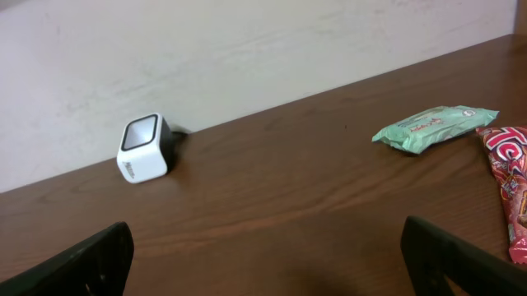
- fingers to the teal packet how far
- 0.321 m in a straight line.
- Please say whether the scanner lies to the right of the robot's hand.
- No
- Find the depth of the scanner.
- It's about 0.466 m away.
